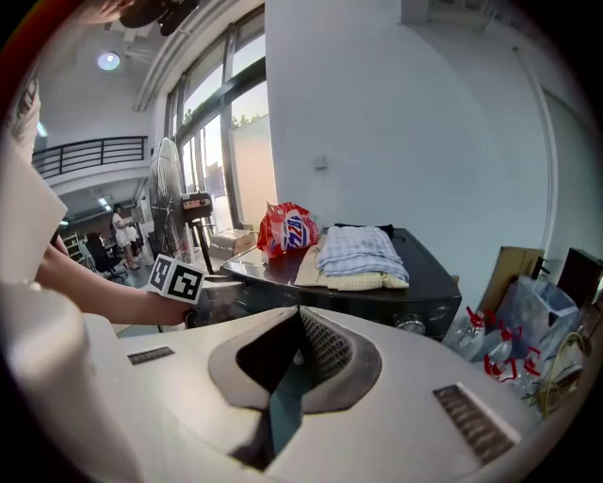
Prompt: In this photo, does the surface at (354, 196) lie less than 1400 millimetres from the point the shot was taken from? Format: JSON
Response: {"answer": true}

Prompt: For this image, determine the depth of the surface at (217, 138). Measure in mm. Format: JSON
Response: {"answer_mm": 1619}

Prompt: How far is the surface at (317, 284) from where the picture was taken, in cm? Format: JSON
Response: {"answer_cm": 26.5}

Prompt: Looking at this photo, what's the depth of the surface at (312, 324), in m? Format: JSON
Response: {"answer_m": 0.091}

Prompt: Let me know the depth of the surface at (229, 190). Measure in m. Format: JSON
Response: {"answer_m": 1.745}

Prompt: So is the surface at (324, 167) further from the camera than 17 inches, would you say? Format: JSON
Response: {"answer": true}

